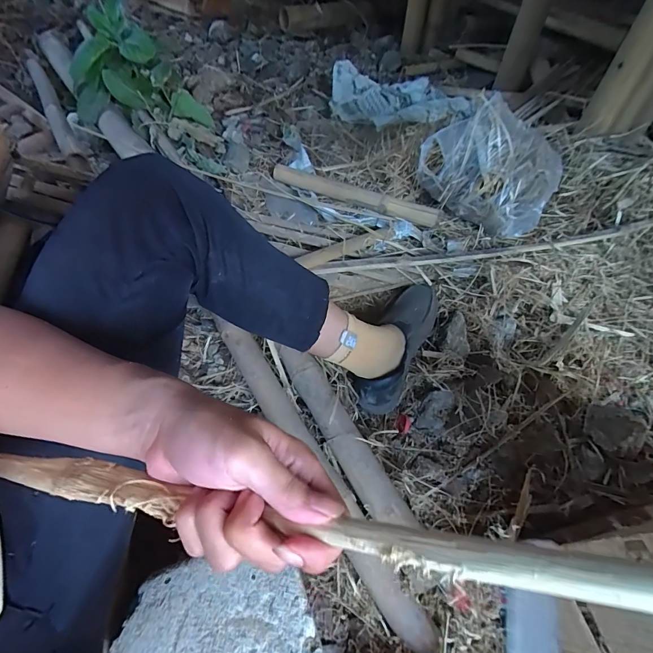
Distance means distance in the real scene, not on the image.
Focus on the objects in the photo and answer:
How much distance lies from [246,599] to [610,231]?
0.966 metres

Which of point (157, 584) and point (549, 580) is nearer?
point (549, 580)

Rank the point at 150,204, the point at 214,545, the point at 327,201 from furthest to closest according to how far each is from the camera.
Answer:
the point at 327,201 > the point at 150,204 > the point at 214,545

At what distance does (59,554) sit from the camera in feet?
0.922

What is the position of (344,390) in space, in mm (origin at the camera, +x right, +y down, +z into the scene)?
(32, 110, 613)

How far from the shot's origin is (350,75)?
117.7cm

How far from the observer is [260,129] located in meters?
1.116

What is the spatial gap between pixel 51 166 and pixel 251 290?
2.057ft

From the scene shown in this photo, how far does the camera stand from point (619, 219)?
2.643 ft

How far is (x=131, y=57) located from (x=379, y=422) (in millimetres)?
997

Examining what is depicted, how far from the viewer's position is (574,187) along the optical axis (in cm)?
86.5

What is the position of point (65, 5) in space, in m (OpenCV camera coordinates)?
(-1.107, -1.361, 1.505)

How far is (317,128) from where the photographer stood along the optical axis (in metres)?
1.169

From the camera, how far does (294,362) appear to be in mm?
595

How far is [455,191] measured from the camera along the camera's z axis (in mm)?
816

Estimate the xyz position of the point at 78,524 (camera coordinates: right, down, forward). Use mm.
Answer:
(-207, 166, 297)

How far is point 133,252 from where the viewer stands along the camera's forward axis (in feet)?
1.134

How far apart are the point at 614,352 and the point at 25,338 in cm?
88.0

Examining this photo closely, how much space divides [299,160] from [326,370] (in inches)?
25.66

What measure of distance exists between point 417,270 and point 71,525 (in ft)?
2.245

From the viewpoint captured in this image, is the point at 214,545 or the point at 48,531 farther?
the point at 48,531

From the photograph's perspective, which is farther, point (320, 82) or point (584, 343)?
point (320, 82)

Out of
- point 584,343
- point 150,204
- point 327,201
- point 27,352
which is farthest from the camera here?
point 327,201
